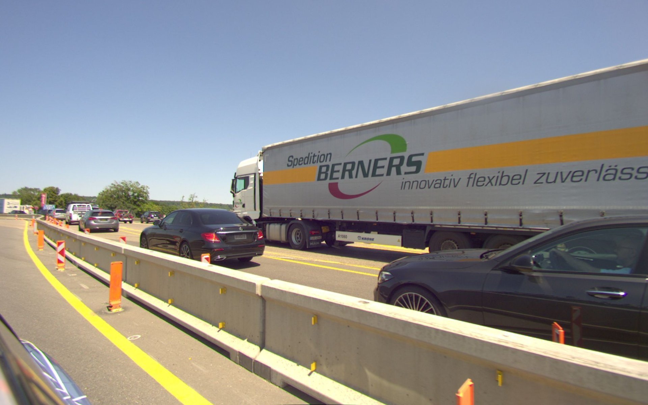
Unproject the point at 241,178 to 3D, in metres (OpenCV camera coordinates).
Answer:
(-3.51, -1.01, 15.34)

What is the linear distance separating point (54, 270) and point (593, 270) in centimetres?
1032

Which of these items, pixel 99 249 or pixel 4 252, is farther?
pixel 4 252

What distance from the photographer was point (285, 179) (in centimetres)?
1271

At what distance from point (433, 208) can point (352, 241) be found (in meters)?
4.82

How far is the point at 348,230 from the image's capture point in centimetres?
1237

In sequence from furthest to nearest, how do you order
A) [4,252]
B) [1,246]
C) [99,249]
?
[1,246] → [4,252] → [99,249]

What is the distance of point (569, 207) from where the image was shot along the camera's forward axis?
6.45 metres

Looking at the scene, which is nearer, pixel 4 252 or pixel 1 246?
pixel 4 252

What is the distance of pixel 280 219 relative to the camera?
49.4 feet

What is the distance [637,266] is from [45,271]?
10.7 metres

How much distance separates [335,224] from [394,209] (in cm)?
424

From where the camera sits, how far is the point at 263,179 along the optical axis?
552 inches

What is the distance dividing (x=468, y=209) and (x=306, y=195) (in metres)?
5.60

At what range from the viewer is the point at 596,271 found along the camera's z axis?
285 centimetres

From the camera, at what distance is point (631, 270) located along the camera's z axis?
2702 millimetres

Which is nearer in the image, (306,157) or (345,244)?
(306,157)

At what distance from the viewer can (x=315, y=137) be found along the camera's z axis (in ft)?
38.1

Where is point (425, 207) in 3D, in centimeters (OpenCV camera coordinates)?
(271, 16, 858)

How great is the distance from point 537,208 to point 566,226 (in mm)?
4273

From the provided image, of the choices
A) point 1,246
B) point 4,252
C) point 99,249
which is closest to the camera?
point 99,249

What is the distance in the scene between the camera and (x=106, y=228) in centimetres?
2053

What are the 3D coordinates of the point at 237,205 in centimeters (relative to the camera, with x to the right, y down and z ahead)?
(-377, 16, 1547)
